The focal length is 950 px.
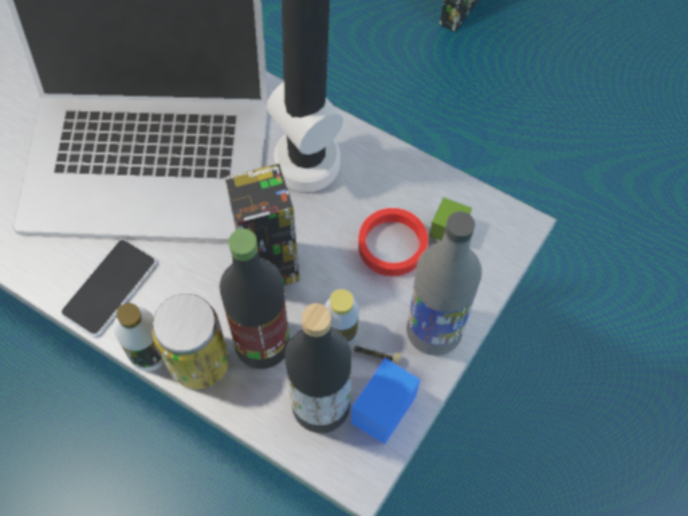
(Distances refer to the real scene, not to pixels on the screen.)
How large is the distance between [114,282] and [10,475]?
39.31 inches

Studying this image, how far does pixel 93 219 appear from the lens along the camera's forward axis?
1344 mm

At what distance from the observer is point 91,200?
135.8cm

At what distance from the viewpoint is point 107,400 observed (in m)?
2.16

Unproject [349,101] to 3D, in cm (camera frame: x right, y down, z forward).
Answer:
(1.4, -41.7, 253.2)

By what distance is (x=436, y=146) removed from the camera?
246.9 centimetres

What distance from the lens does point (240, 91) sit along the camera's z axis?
4.639 ft

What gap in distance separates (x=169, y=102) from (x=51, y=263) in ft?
1.01

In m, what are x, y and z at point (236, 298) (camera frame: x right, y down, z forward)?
(-0.123, 0.046, 1.078)

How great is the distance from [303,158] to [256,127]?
123mm

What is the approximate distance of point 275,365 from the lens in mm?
1259

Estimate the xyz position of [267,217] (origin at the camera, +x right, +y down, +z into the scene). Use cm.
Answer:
(-9.1, -4.8, 113.0)

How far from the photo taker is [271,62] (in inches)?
101.89

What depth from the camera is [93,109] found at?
56.24 inches

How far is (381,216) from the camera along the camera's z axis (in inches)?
52.63
